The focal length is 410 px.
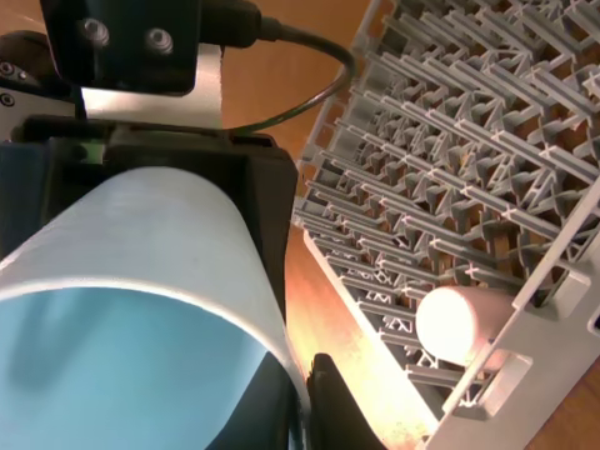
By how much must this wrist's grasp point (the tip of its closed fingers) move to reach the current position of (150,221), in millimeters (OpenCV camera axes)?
(-32, -35, -8)

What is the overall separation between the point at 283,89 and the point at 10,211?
2.567ft

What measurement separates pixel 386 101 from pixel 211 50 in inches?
20.09

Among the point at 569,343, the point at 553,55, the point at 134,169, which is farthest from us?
the point at 553,55

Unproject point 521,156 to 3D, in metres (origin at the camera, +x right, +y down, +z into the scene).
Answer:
(0.225, -0.069, 0.409)

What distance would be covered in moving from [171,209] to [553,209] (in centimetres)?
37.8

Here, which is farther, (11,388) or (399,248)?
(399,248)

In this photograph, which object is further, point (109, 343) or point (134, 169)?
point (134, 169)

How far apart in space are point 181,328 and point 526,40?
47.8 centimetres

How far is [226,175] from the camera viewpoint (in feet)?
0.513

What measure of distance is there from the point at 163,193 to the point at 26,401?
0.061 m

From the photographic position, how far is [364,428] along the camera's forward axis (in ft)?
0.198

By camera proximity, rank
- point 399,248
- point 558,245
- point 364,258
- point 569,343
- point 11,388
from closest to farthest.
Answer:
point 11,388
point 558,245
point 569,343
point 399,248
point 364,258

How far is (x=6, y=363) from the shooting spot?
0.094 meters

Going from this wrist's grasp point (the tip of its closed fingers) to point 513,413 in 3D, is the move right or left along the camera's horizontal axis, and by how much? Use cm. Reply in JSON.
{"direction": "right", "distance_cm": 16.6}

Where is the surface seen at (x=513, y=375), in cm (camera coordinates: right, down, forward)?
(16.0, 11.3, 30.2)

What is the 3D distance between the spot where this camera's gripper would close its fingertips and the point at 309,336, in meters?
0.628

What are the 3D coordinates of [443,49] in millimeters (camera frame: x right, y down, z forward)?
(203, -248, 570)

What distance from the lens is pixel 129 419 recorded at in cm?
10.5

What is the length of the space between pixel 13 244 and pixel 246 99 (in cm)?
77.5

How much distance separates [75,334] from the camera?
0.358 feet

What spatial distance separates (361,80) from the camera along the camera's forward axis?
66.8cm

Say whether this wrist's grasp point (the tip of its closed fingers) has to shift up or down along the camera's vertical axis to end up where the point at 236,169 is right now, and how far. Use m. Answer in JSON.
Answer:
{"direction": "up", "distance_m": 0.056}

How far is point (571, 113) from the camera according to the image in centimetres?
38.0

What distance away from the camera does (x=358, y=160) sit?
0.700 metres

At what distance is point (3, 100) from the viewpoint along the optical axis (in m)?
0.190
